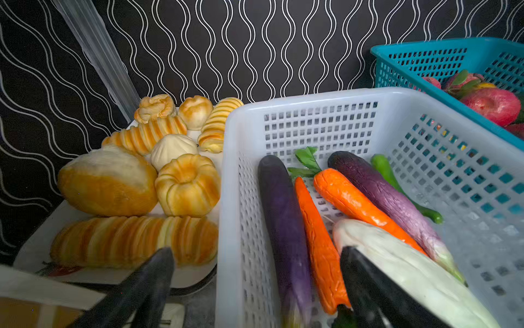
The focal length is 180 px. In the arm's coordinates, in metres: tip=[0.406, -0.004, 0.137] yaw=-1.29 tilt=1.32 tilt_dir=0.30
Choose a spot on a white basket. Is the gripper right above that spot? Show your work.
White basket: at (457, 167)
Where the gripper would land: (260, 293)
Offset right in the picture ≈ 0.203 m
Offset up in the picture ≈ 0.091 m
Picture right, in the arm's axes = (cos(yaw), sin(yaw)) = (cos(-1.29), sin(-1.29)) = (0.277, -0.961)
Picture up, in the arm's axes = (-sin(yaw), cos(yaw)) = (0.961, 0.277)
Move = offset right * picture right + offset up * picture up = 0.203 * (0.277, -0.961) + 0.091 * (0.961, 0.277) = (0.144, -0.170) m
Target = tip + move = (0.406, -0.004) + (0.144, -0.170) = (0.550, -0.174) m
Distance to move = sqrt(0.144^2 + (-0.170)^2) = 0.223 m
Lined up (within 0.02 m)? 0.223 >= 0.02, so no
